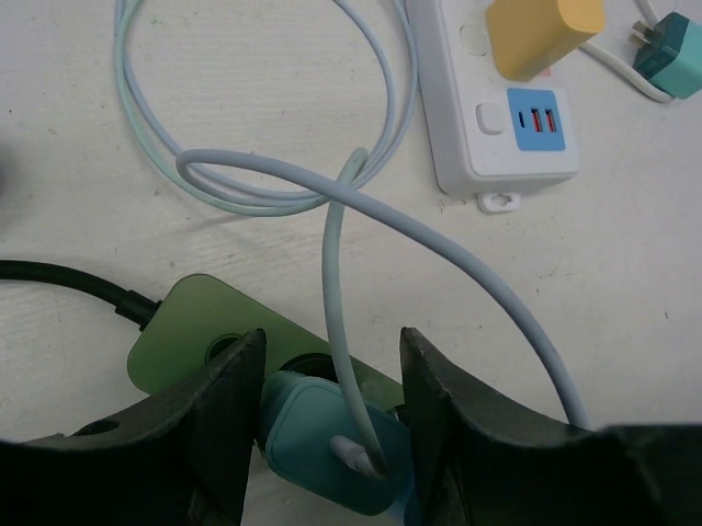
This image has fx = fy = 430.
If this photo were rotated a quarter turn counterclockwise, would the teal plug at (669,59) end up below or above the yellow plug at (534,33)?
above
If the arm picks up the teal plug at (669,59) and sets it down on the white power strip, is its sideways motion in the image leftward?
yes
If the yellow plug at (534,33) were shoved to the right across the picture, would it head toward the middle or the edge?
the edge
If the arm drove the camera straight at either of the yellow plug at (534,33) or the teal plug at (669,59) at the same speed, which would leave more time to stop before impact?
the teal plug
